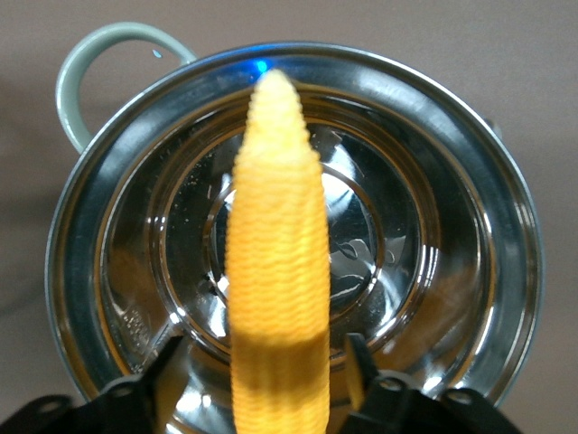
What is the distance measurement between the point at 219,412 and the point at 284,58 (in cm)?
19.5

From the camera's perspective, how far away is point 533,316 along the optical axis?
166mm

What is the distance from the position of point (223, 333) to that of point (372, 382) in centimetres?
16.8

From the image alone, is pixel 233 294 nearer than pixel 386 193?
Yes

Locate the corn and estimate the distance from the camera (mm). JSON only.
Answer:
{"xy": [275, 271], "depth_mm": 149}

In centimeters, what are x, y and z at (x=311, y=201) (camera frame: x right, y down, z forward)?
(0.8, -0.7, 14.7)

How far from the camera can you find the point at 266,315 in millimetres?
153

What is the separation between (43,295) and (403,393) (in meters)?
0.320

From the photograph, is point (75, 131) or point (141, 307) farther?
point (141, 307)

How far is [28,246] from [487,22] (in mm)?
410

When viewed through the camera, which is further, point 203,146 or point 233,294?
point 203,146

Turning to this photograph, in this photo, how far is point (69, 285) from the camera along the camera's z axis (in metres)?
0.158

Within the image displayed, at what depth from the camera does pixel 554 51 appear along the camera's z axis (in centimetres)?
26.9

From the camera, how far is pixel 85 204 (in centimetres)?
15.2

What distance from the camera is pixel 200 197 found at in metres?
0.235

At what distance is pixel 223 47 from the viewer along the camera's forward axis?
0.864 ft

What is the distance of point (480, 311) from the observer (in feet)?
0.619

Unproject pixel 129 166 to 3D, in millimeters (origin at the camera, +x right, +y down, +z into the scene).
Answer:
(-71, -23, 154)
